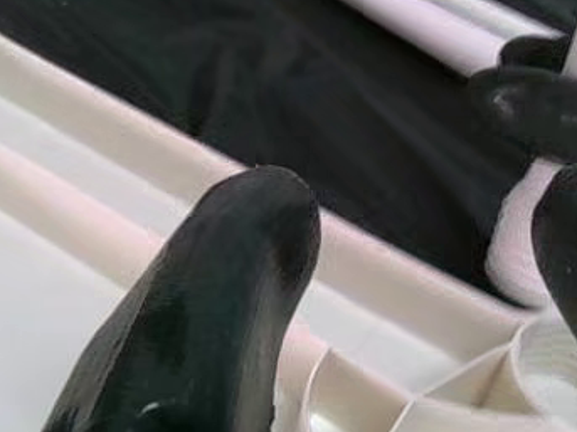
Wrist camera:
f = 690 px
How far back from the lens is the spot at (271, 69)?
~46.6 cm
need distance the spot at (423, 121) to the spot at (268, 330)
~38.0 cm
How far is the spot at (271, 69) from the spot at (263, 360)?
~40.8 cm
Estimate, in the real 3D scene, the distance from the spot at (229, 289) to the spot at (352, 296).
~22.9 cm
Is it the case that the spot at (352, 296) lies farther from the camera than the spot at (229, 289)? Yes or no?
Yes
